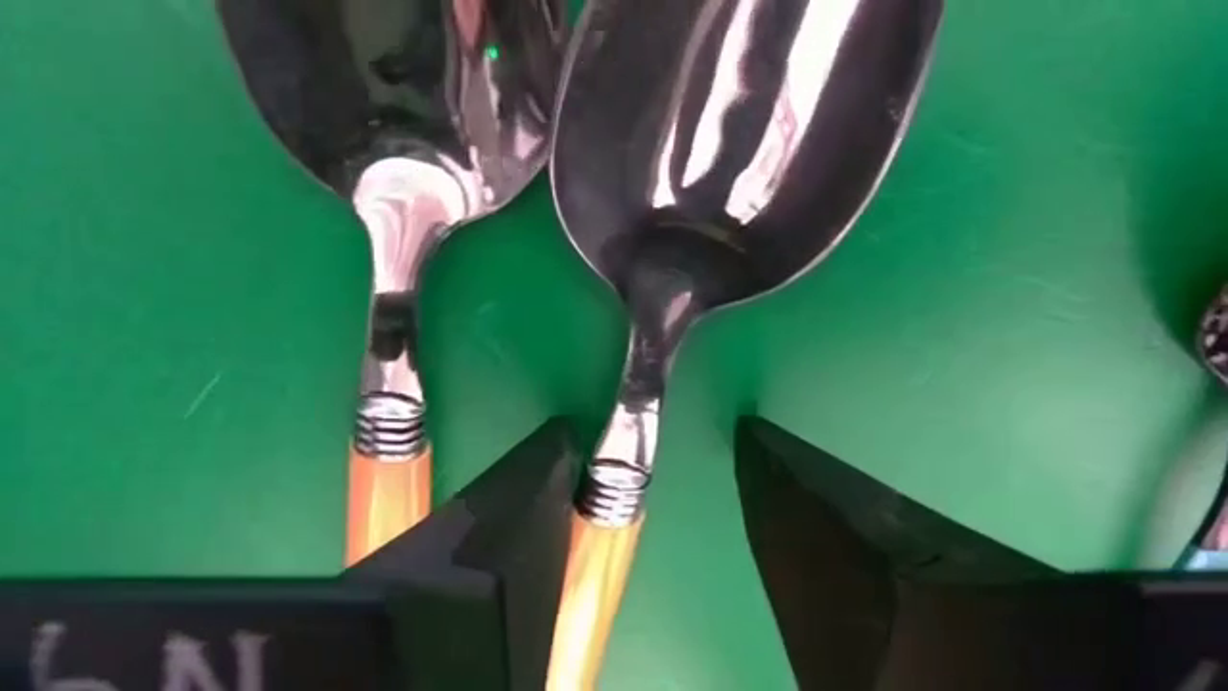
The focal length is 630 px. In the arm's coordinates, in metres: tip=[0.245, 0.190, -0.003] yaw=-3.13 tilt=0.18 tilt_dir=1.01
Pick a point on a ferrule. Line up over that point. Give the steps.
Ferrule: pixel (614, 488)
Going straight down, the gripper lands at: (671, 447)
Offset right in the image ≈ -0.009 m
Offset up in the image ≈ 0.001 m
Image right, in the arm's axes = (cos(yaw), sin(yaw)) = (cos(-3.13), sin(-3.13)) = (-1.000, -0.012)
Image up, in the arm's axes = (-sin(yaw), cos(yaw)) = (0.012, -1.000)
Move = offset right * image right + offset up * image up = -0.009 * (-1.000, -0.012) + 0.001 * (0.012, -1.000) = (0.009, -0.001) m
New position = tip + move = (0.245, 0.190) + (0.009, -0.001) = (0.254, 0.189) m
Length of the move = sqrt(0.009^2 + (-0.001)^2) = 0.009 m
Lined up before moving (within 0.02 m)? 0.009 < 0.02, so yes
